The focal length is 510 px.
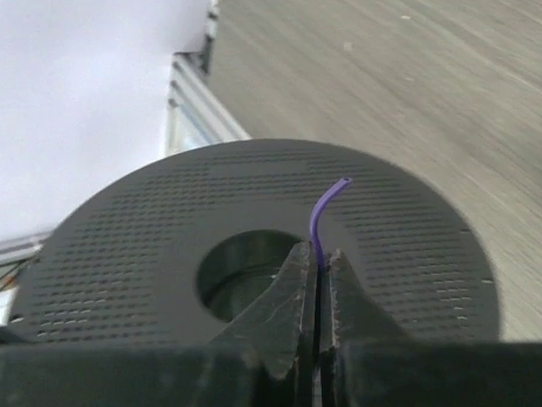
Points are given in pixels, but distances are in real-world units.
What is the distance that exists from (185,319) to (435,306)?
9.5cm

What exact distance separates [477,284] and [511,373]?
0.580ft

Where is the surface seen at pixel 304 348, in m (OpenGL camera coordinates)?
(0.005, -0.022, -0.078)

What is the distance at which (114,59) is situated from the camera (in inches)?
26.85

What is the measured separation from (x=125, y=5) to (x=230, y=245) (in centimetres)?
51.6

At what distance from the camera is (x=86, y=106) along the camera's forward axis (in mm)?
708

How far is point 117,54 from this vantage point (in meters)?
0.68

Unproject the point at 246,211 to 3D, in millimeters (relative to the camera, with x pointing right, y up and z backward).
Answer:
(-10, -4, -234)

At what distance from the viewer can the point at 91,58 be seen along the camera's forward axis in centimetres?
66.5

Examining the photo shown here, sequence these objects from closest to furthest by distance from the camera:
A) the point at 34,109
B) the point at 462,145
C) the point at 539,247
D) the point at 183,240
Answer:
the point at 183,240
the point at 539,247
the point at 462,145
the point at 34,109

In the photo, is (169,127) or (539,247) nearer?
(539,247)

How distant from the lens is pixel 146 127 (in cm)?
77.8

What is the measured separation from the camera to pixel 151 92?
0.74m

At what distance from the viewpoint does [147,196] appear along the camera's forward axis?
24.9cm

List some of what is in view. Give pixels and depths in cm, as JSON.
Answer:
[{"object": "perforated flange", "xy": [131, 250], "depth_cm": 22.5}]

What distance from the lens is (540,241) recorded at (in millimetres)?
317

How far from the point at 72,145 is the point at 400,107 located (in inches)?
19.86

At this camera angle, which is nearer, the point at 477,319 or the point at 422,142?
the point at 477,319
